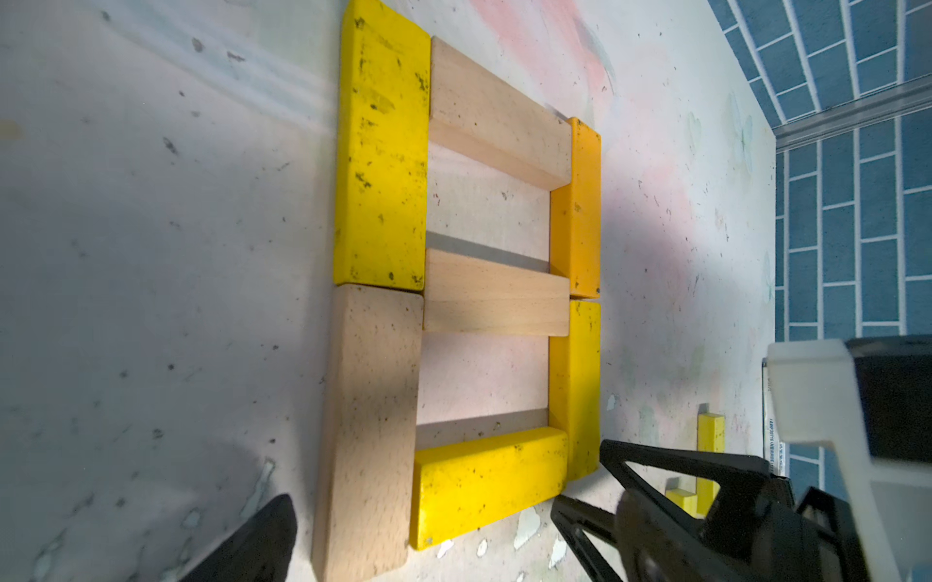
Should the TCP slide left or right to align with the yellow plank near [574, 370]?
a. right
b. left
a
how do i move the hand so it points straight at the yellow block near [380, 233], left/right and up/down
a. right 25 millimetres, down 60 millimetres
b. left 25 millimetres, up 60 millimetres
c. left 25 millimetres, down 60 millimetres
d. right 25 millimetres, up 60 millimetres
b
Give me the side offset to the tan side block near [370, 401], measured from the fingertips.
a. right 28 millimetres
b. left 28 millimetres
b
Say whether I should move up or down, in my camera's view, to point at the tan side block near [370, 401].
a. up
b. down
a
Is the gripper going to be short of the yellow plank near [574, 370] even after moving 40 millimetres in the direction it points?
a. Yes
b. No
a
